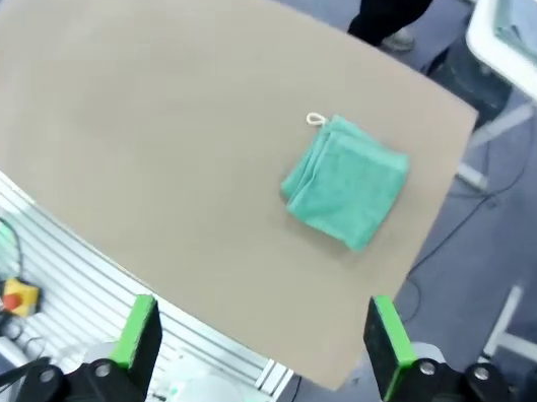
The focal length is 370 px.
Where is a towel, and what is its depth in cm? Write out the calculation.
Location: (345, 182)
Edges: (301, 158), (389, 207)
Apparent size = √((389 − 301)² + (207 − 158)²) = 101 px
Actual size ≈ 17.3 cm
Distance = focal length × actual size ÷ apparent size = 370 × 17.3 ÷ 101 = 63.4 cm
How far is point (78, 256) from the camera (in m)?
0.770
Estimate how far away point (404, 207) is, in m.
0.624
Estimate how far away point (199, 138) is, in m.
0.649
